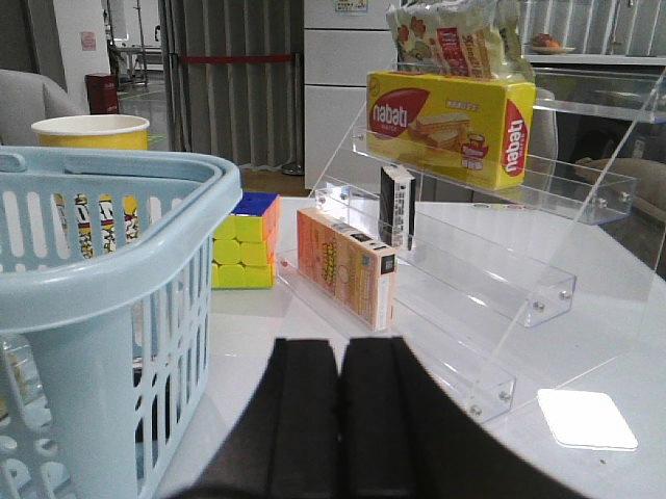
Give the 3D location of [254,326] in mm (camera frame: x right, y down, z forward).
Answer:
(-75, 89, 509)

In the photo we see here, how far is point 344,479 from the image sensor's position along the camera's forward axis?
7.8 cm

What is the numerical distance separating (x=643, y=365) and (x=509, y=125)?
0.248 m

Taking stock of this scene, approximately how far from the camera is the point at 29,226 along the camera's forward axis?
0.403m

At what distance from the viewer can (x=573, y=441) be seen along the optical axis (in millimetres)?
371

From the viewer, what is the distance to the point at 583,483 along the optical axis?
0.336m

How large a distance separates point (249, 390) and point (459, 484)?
14.59 inches

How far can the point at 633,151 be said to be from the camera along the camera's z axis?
0.376 meters

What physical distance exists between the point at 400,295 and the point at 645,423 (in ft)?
0.839

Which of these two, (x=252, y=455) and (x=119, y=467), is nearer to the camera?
(x=252, y=455)

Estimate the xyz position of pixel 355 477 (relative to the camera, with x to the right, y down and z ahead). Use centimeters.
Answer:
(0.4, 3.5, 7.6)

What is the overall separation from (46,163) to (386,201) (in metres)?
0.292

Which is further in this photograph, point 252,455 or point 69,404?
point 69,404

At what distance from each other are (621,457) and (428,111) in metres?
0.327

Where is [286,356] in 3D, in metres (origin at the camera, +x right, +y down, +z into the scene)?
(-0.009, 0.024, 0.103)

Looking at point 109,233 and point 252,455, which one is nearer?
point 252,455

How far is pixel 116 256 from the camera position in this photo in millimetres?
207

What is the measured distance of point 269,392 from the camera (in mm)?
92

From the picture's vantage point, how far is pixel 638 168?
0.386 meters

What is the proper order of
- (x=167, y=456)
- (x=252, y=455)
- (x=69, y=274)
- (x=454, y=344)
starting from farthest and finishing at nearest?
1. (x=454, y=344)
2. (x=167, y=456)
3. (x=69, y=274)
4. (x=252, y=455)

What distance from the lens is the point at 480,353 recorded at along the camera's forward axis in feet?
1.556

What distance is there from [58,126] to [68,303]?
0.459 m

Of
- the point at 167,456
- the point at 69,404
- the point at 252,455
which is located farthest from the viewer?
the point at 167,456
